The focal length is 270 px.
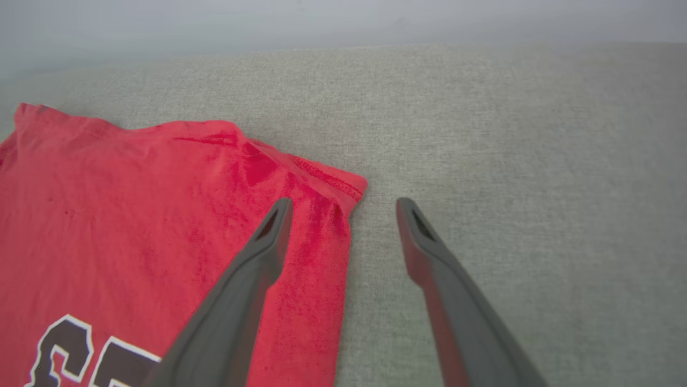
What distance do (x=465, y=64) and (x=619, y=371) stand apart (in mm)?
233

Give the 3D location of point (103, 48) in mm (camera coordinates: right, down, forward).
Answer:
(-376, -224, 394)

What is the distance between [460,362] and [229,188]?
0.593ft

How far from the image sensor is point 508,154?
0.185 meters

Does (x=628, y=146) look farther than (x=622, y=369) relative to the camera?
Yes

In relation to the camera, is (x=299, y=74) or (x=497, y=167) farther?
(x=299, y=74)

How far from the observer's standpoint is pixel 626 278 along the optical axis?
0.145 meters

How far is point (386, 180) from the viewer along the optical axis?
0.187 m

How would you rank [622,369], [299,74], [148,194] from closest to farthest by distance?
[622,369]
[148,194]
[299,74]

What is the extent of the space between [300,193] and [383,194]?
58 mm

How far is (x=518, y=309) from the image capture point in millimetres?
145

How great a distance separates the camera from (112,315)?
0.550 ft

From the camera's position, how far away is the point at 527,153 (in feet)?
0.602

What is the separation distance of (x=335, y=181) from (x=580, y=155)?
173mm

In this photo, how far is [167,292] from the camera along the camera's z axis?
170 mm

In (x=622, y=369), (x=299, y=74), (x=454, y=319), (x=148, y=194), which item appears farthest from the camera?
(x=299, y=74)

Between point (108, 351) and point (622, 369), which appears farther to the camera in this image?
point (108, 351)

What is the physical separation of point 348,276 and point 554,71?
0.784 feet

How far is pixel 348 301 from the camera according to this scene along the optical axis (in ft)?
0.516

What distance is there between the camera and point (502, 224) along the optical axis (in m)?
0.165

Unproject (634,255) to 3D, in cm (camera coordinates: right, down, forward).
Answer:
(17.6, 3.8, 14.9)

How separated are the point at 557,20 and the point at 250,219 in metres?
0.417

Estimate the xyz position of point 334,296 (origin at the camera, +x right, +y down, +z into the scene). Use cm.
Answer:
(-0.5, 6.4, 15.9)
